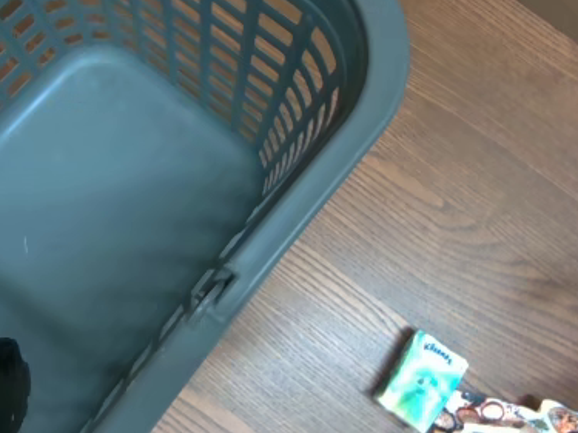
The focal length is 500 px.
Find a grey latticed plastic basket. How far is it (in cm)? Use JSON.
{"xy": [97, 90], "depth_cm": 46.6}
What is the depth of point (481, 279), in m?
0.495
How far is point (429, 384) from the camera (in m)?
0.444
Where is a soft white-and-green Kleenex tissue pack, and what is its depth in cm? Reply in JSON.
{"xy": [426, 378], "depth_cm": 44.5}
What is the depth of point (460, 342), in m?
0.479
